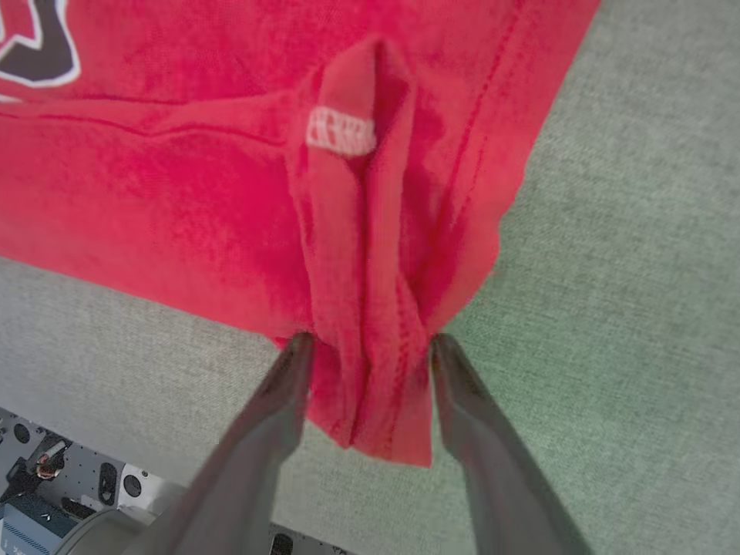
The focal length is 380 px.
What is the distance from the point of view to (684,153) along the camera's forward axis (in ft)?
0.30

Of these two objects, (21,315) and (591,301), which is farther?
(21,315)

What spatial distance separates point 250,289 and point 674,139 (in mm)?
120

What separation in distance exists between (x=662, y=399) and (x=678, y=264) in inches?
1.51

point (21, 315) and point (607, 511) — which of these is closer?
point (607, 511)

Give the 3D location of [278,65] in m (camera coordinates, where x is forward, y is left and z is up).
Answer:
(0.100, 0.024, 0.057)

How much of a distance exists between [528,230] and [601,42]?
48mm

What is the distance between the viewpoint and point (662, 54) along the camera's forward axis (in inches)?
3.52

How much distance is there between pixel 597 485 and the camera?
11.3cm

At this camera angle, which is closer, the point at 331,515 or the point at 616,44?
the point at 616,44

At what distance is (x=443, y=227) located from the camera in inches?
4.06

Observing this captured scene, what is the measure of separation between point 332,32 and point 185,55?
44mm

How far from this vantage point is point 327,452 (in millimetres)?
130

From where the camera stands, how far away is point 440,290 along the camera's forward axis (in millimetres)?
105

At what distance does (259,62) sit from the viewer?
0.332 feet

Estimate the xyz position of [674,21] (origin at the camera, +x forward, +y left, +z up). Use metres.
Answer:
(0.088, -0.073, 0.061)

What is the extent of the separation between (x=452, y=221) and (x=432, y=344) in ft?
0.11

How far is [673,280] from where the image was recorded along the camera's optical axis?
9.8cm

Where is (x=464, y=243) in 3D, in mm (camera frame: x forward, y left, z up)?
(101, -25, 9)

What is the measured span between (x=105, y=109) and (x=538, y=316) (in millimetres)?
141

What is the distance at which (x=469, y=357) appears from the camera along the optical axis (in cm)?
11.3
